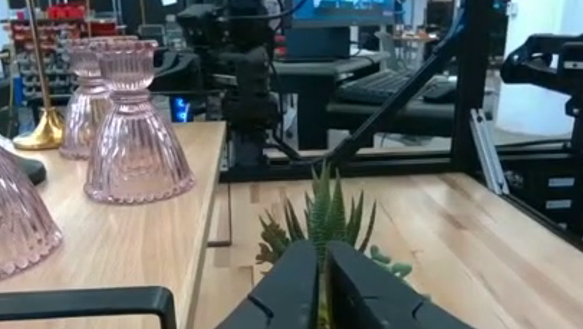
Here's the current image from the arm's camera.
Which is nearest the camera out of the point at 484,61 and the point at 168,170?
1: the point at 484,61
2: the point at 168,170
2
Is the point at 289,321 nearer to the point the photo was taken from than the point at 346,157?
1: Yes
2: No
1
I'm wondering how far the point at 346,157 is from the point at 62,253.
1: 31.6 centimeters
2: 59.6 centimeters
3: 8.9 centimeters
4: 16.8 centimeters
2
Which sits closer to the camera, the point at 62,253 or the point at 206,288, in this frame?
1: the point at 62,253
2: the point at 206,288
1
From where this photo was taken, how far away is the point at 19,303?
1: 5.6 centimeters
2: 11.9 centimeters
2
